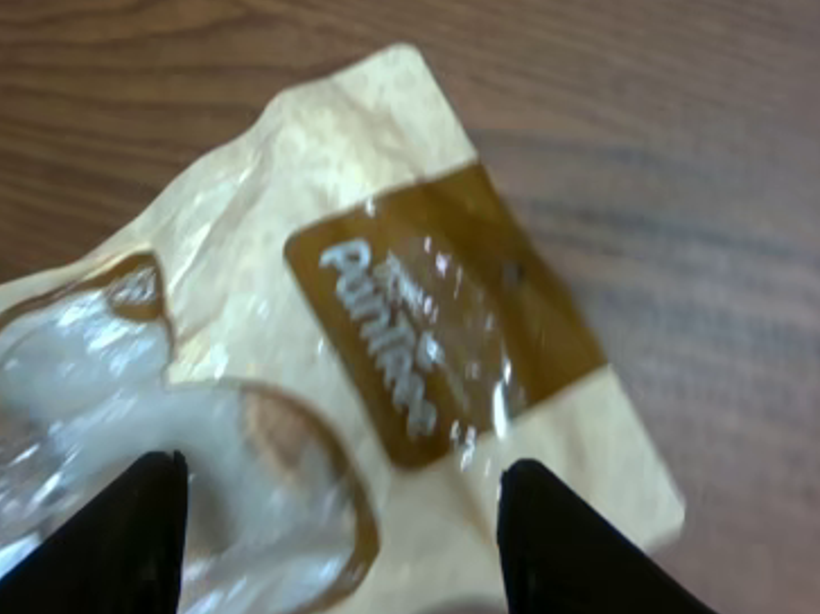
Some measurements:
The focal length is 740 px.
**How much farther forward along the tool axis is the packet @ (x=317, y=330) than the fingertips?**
around 98 millimeters

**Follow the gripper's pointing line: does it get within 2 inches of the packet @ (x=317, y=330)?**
yes

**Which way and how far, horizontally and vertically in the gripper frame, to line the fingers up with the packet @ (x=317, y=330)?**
left by 9 millimeters and down by 38 millimeters

